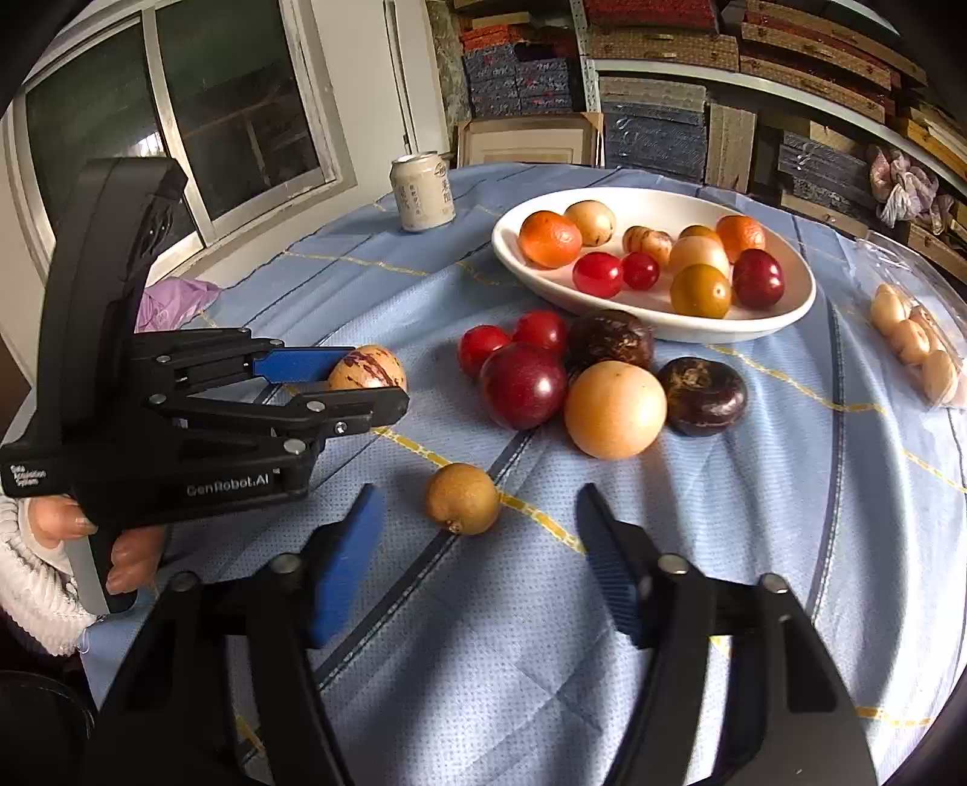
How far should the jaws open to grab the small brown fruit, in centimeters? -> Probably around 3.0 cm.
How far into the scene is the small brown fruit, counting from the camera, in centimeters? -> 13.2 cm or so.
